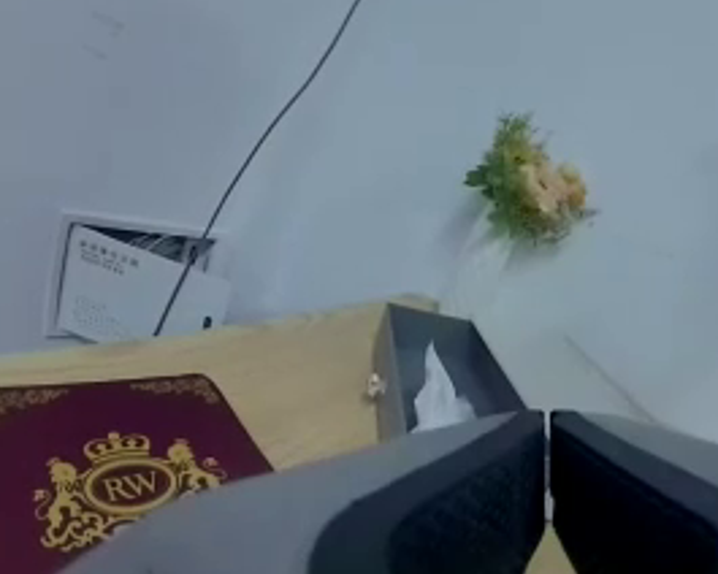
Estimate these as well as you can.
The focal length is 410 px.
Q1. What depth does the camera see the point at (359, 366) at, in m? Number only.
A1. 0.457

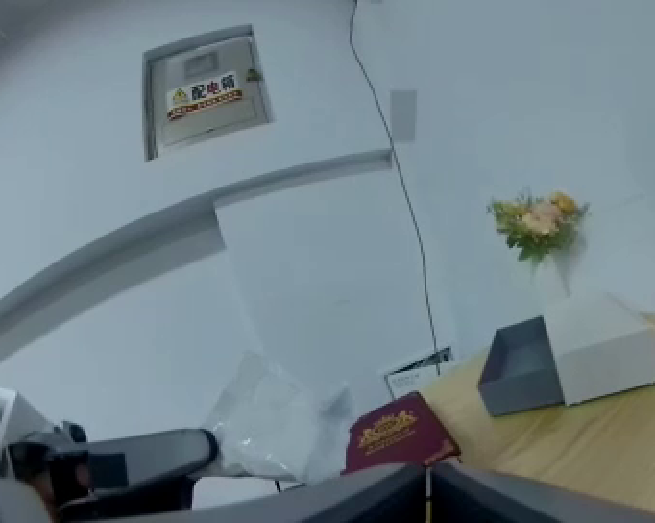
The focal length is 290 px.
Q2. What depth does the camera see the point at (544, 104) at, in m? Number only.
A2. 0.490

